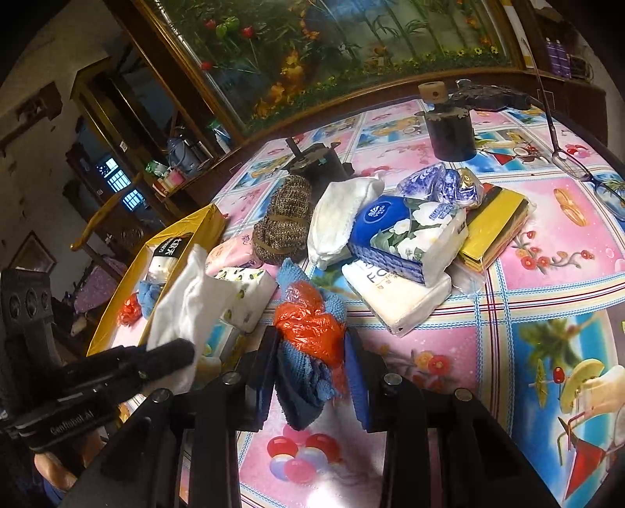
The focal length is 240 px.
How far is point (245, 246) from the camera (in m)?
0.253
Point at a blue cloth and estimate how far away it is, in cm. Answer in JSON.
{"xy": [148, 295], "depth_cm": 26.9}
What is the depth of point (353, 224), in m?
0.163
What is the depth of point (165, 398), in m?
0.062
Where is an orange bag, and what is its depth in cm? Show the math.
Position in the image: (302, 320)
Edge pixels: (292, 344), (330, 314)
Apparent span = √((330 - 292)² + (344 - 314)²) = 48 px
True span ≈ 2.3 cm
Distance = focal length · true span / apparent span = 240 · 2.3 / 48 = 11.5 cm
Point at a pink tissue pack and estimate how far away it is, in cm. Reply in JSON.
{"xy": [235, 251], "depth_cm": 25.7}
